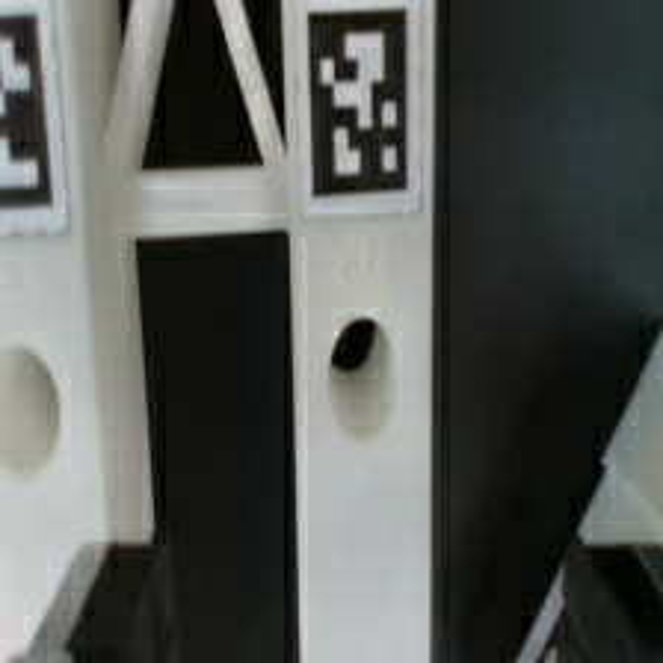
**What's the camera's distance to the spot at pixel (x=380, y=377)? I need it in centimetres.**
11.7 cm

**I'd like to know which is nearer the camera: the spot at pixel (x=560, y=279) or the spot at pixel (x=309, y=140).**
the spot at pixel (x=309, y=140)

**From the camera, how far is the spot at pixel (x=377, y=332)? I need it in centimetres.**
12.6 cm

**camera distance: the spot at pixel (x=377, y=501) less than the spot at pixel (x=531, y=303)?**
yes

